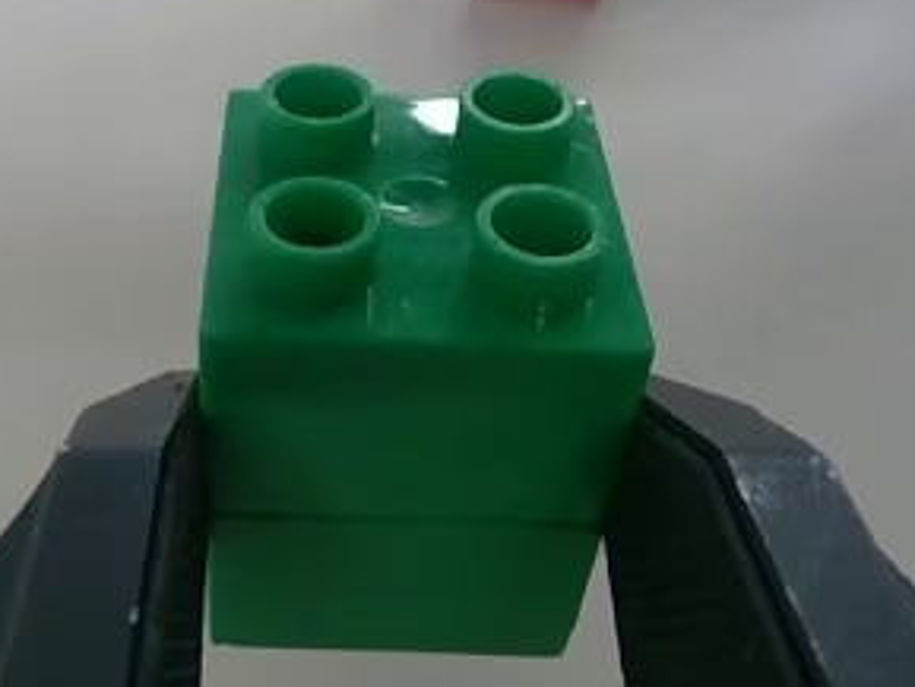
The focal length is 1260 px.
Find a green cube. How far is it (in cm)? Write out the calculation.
Position in the image: (410, 315)
Opposite edges: (199, 352), (652, 368)
Size in the image = sqrt((652 - 199)^2 + (368 - 352)^2) = 453 px
True size: about 3.1 cm
Distance from the camera = focal length * true size / size in the image = 1260 * 3.1 / 453 = 8.6 cm
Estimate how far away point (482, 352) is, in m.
0.09
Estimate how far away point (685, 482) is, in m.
0.08
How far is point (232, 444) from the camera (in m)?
0.09
